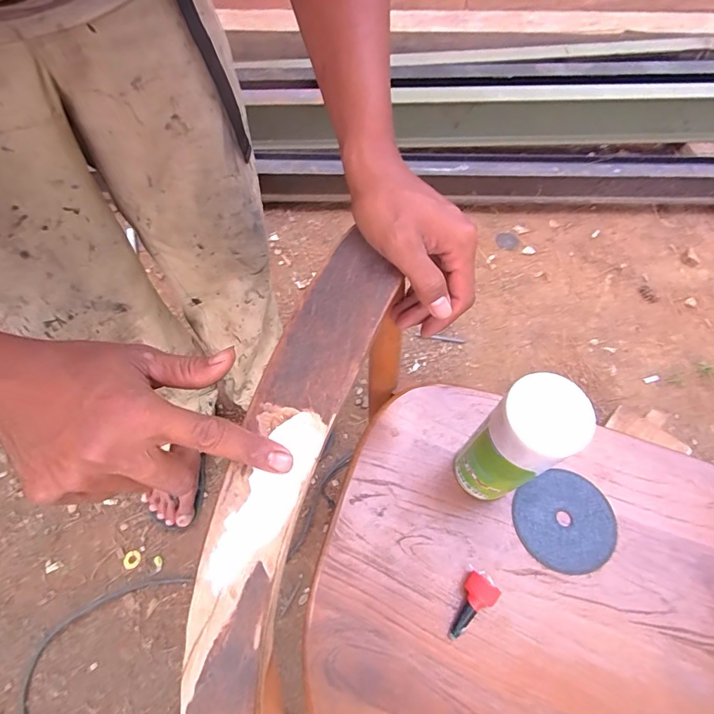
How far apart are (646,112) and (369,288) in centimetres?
190.0

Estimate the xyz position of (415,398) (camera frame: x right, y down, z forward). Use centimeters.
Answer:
(6.9, 4.9, 52.4)

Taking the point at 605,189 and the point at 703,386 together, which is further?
the point at 605,189

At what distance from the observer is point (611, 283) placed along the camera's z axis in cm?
126.1

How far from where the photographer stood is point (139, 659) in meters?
0.766

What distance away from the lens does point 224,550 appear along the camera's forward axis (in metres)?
0.233

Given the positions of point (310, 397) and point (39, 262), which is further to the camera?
point (39, 262)

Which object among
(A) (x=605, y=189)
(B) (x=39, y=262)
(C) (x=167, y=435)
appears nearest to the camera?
(C) (x=167, y=435)

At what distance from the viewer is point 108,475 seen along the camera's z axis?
9.99 inches

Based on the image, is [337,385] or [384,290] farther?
[384,290]

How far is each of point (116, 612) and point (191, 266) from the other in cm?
64.9

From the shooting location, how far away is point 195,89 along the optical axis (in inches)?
18.34

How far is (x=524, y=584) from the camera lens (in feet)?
1.423

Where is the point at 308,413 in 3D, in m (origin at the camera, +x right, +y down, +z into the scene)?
(-0.030, 0.035, 0.268)

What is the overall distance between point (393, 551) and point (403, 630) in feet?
0.226

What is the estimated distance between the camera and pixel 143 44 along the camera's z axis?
40.9 centimetres

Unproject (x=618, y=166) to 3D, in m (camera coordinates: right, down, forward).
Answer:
(0.792, -0.577, 1.334)

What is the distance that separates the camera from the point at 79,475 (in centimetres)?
24.0

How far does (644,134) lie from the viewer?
64.35 inches

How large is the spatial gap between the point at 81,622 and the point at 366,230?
2.940 feet

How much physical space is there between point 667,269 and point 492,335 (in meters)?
0.629

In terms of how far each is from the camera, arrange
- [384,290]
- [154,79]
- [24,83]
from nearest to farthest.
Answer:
[384,290] → [24,83] → [154,79]

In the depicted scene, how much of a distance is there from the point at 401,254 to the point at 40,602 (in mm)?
954
